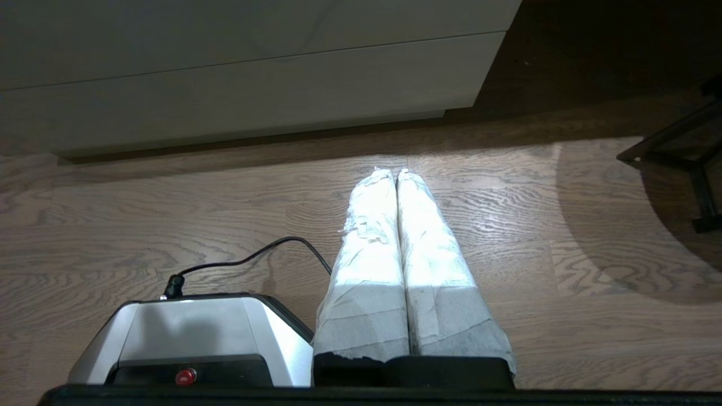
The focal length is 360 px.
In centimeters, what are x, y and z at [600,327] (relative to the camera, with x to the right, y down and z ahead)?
(51.6, 26.9, 78.0)

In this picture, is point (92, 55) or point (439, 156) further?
point (439, 156)

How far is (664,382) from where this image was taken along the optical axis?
747 mm

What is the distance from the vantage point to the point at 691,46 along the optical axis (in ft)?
2.943

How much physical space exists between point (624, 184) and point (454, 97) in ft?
1.511

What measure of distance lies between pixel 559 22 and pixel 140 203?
1182mm

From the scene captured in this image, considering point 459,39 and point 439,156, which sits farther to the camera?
point 439,156

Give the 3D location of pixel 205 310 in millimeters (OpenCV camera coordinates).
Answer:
(-261, 177, 597)

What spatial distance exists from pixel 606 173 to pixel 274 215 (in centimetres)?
79.6

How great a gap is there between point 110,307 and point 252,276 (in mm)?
358

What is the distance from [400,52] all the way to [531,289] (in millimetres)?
579

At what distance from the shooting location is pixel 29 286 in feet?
2.938

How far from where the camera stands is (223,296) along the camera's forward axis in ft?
1.967

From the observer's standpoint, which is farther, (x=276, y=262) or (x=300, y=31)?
(x=276, y=262)

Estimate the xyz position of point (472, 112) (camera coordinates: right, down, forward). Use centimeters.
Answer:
(27.6, -22.9, 90.7)

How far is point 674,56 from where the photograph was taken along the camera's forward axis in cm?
89.5

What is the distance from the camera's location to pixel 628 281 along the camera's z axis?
797 millimetres

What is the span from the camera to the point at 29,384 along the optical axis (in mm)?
843

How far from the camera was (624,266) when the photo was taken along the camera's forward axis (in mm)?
802

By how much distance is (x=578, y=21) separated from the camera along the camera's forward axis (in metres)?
0.937

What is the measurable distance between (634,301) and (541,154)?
38.1 cm
